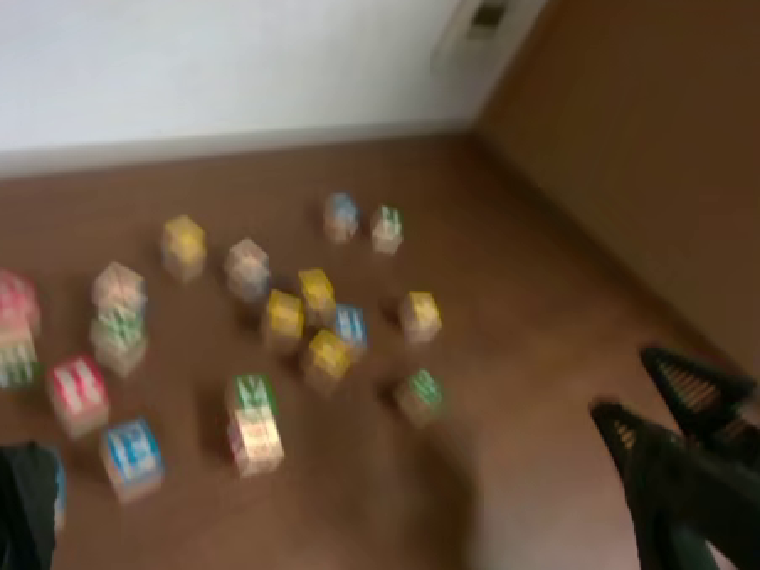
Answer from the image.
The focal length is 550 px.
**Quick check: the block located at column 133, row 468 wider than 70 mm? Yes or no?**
no

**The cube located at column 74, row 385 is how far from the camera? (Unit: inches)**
about 15.6 in

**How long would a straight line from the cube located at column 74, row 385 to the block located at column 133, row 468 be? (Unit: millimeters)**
about 75 mm

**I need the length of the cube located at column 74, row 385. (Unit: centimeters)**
about 5.5 cm

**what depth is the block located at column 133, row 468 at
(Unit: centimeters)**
about 37.7 cm

